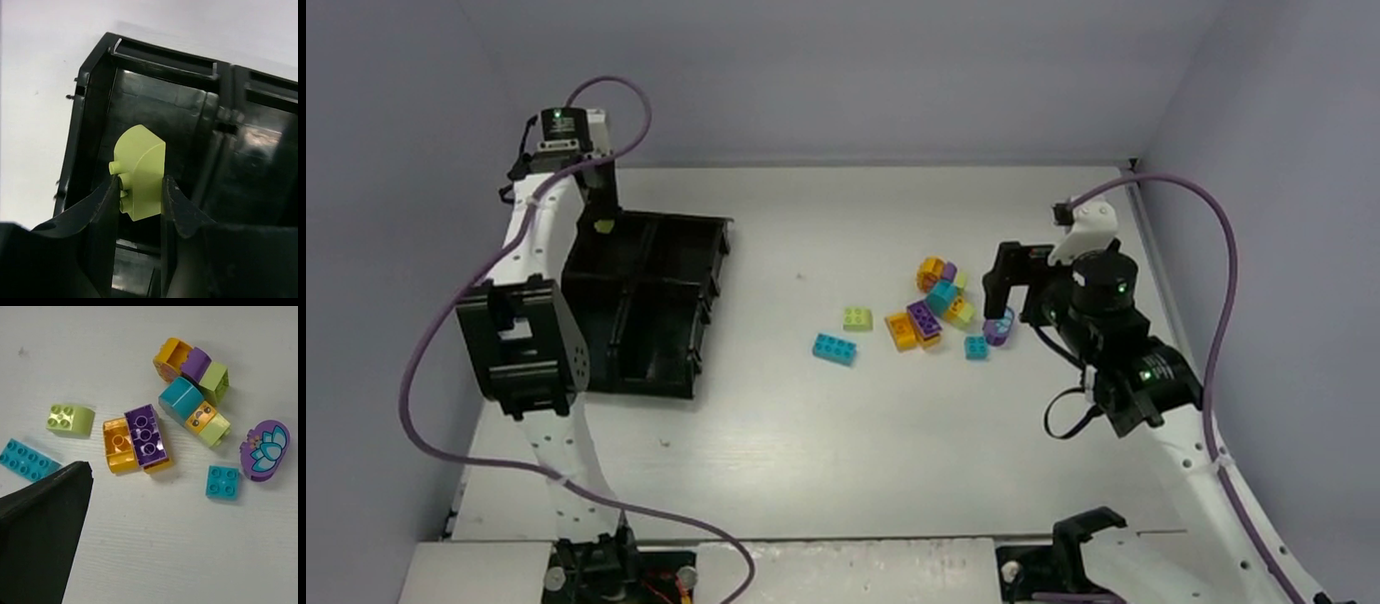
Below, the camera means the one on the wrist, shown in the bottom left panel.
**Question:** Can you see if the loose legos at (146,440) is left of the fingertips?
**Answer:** yes

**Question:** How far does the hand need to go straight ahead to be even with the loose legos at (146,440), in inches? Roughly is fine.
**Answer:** 6 inches.

